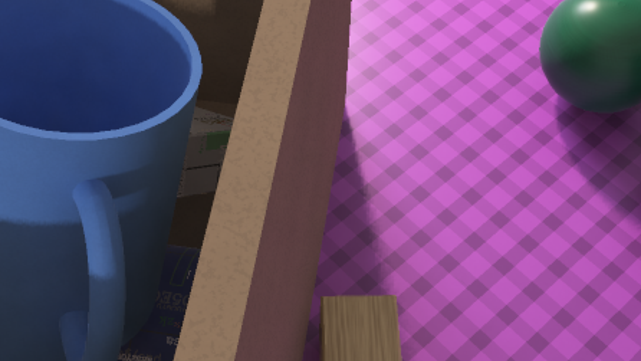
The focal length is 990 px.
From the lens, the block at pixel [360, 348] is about 0.42 meters away.
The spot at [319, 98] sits 0.36 meters from the camera.
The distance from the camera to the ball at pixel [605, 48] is 0.49 meters.
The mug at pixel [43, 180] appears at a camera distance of 0.28 meters.
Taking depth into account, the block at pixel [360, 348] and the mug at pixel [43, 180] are 0.18 meters apart.
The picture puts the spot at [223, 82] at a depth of 0.52 meters.
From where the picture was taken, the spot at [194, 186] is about 0.44 meters away.
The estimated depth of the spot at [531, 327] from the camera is 0.47 meters.
